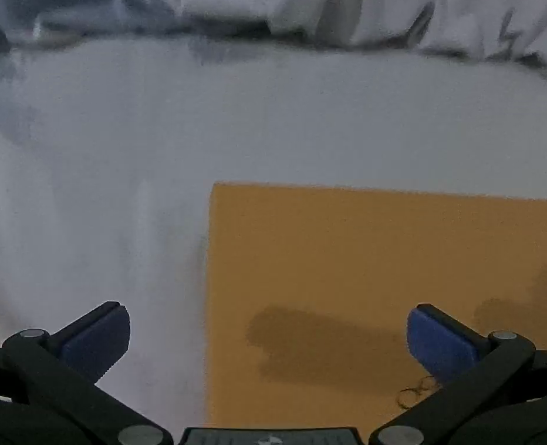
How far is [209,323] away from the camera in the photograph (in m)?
0.200

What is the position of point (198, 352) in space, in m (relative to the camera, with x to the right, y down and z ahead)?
(-0.041, 0.071, 0.232)

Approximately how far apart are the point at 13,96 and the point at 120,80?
10.3 cm

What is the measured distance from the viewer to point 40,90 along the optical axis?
34.0 cm

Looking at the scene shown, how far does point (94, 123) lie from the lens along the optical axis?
1.066ft

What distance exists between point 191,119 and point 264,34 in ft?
0.500

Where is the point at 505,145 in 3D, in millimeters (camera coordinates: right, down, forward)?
(232, -75, 389)

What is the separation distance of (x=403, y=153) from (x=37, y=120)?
0.309 meters

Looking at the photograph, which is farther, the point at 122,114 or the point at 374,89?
the point at 374,89

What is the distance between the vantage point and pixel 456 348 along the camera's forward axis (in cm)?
10.8

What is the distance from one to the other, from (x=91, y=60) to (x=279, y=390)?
1.128 feet

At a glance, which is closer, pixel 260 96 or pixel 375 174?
pixel 375 174

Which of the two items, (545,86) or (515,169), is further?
(545,86)

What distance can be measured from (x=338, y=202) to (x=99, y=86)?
0.242 m

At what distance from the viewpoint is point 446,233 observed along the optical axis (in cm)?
24.8

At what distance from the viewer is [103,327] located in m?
0.117

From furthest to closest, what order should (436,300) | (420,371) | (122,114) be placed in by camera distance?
1. (122,114)
2. (436,300)
3. (420,371)

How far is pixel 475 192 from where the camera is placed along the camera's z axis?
34.3 cm

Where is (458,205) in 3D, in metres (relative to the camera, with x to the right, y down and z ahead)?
(0.118, -0.010, 0.262)

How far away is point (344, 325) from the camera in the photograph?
206mm

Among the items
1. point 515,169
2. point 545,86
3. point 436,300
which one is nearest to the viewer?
point 436,300

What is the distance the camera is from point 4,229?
25.6cm

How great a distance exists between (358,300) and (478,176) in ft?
0.695
